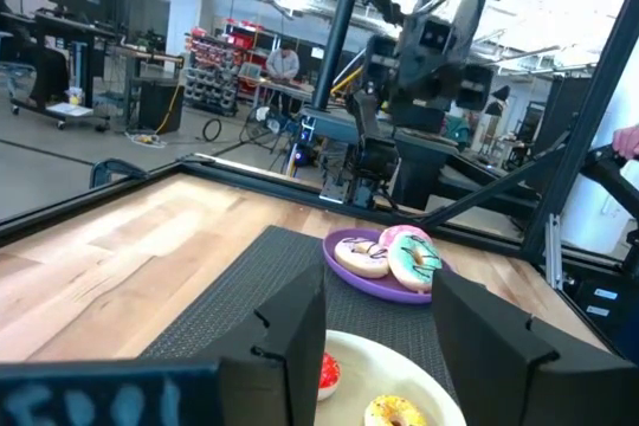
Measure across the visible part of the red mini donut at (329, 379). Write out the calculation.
True size ≈ 3.0 cm
Edge pixels: (327, 398), (333, 358)
Size in the image = √((333 - 327)² + (398 - 358)²) = 40 px
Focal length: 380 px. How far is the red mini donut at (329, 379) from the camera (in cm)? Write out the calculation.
Depth = focal length · true size / size in the image = 380 · 3.0 / 40 = 28.5 cm
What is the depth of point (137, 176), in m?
0.636
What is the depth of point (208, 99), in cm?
435.8
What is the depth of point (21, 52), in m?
3.333
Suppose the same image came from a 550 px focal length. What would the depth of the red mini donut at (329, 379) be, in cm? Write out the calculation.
Depth = focal length · true size / size in the image = 550 · 3.0 / 40 = 41.2 cm
